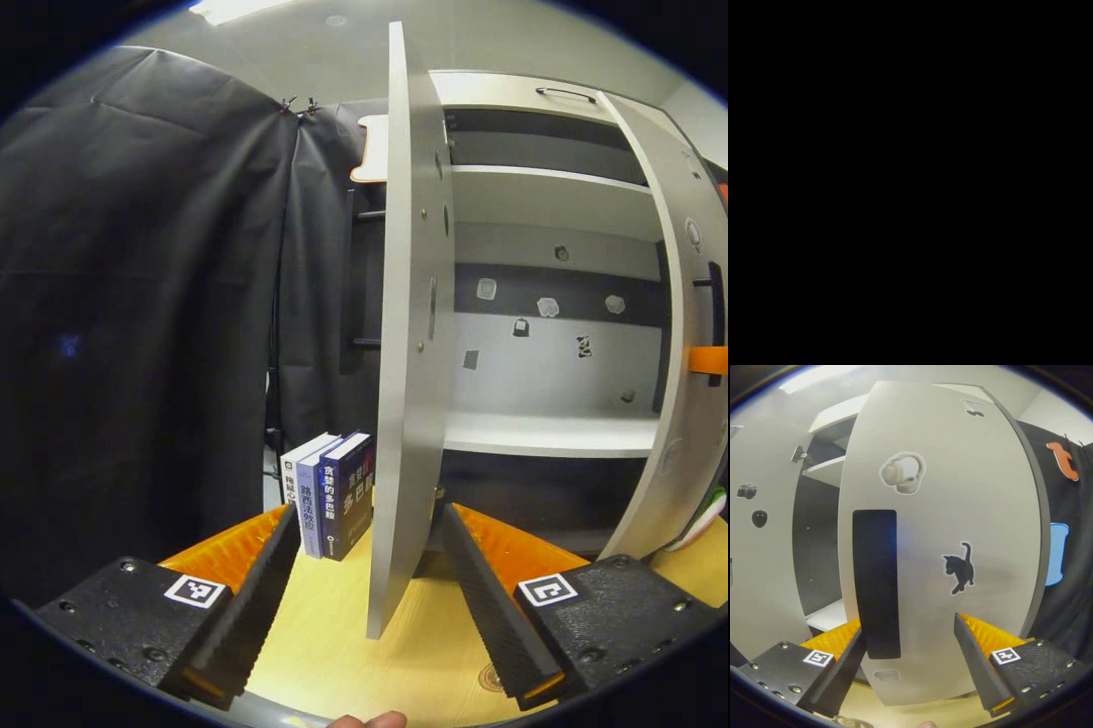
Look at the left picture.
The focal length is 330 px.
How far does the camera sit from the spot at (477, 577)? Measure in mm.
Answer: From where the picture was taken, the spot at (477, 577) is about 81mm away.
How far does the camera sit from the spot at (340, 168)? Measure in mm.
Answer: From where the picture was taken, the spot at (340, 168) is about 735mm away.
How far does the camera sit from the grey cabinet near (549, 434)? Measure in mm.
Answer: From where the picture was taken, the grey cabinet near (549, 434) is about 413mm away.
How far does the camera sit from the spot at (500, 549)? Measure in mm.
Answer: From where the picture was taken, the spot at (500, 549) is about 95mm away.
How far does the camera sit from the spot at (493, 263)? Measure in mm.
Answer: From where the picture was taken, the spot at (493, 263) is about 610mm away.
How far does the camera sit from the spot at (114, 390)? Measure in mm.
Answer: From where the picture was taken, the spot at (114, 390) is about 450mm away.
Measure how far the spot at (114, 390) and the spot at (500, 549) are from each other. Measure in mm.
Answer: Measured in 3D, the distance from the spot at (114, 390) to the spot at (500, 549) is 613mm.
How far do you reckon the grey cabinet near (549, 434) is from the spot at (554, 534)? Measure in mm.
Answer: The distance separating the grey cabinet near (549, 434) and the spot at (554, 534) is roughly 207mm.
